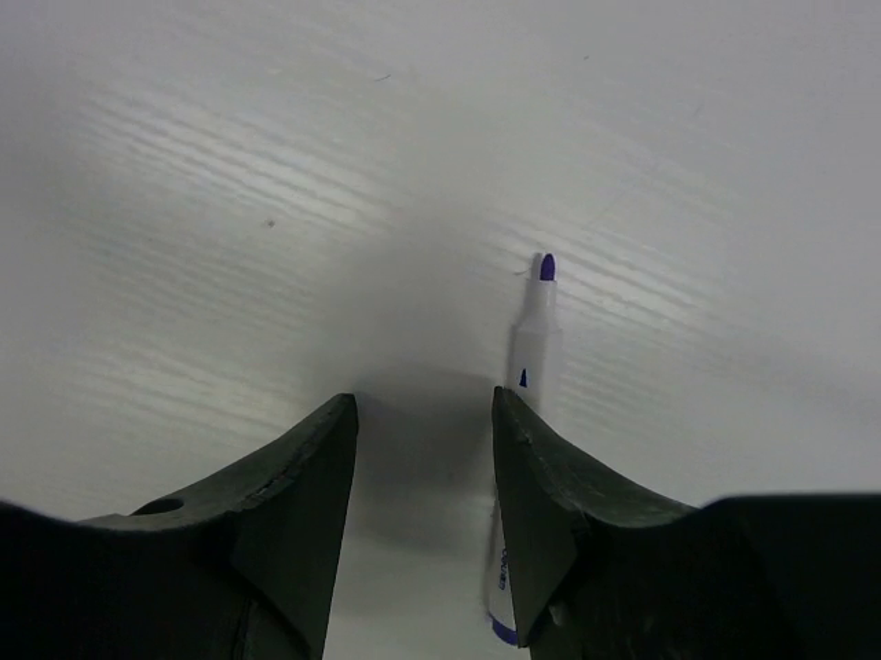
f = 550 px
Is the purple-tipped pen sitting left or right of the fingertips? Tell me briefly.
For the purple-tipped pen, it's right.

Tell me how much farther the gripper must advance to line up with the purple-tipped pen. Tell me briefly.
I'd say 0.028 m.

